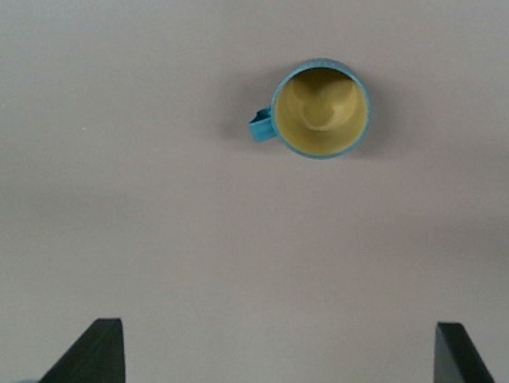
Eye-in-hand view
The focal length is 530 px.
### is the cup located at [318, 113] more right than the gripper fingers
(yes/no)
yes

### Question for the scene: gripper goes 10 inches ahead in its facing direction — is the cup located at [318, 113] still beyond it? (yes/no)
yes

